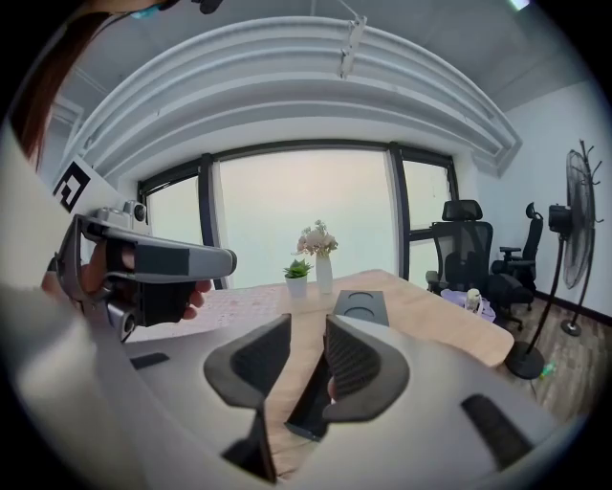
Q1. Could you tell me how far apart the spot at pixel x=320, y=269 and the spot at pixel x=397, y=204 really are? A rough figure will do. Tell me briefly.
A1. Straight-line distance, the spot at pixel x=320, y=269 to the spot at pixel x=397, y=204: 107 centimeters.

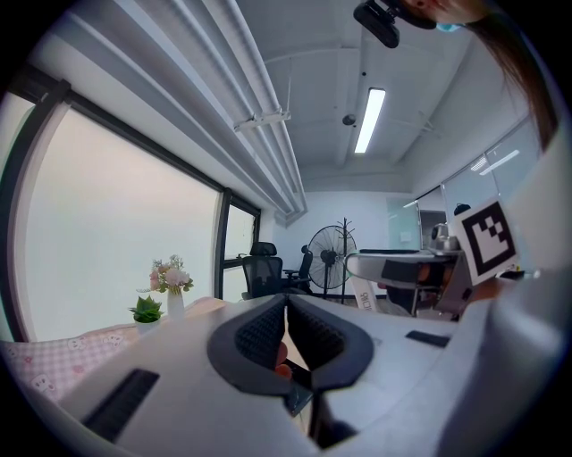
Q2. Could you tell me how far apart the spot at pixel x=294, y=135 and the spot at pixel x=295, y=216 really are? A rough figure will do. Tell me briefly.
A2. Straight-line distance, the spot at pixel x=294, y=135 to the spot at pixel x=295, y=216: 182 centimeters.

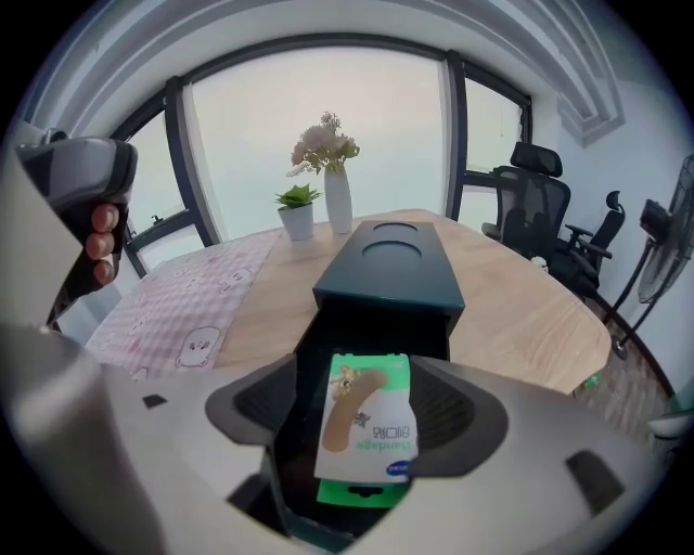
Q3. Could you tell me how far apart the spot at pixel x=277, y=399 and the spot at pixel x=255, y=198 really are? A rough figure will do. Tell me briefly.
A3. Straight-line distance, the spot at pixel x=277, y=399 to the spot at pixel x=255, y=198: 111 centimeters.

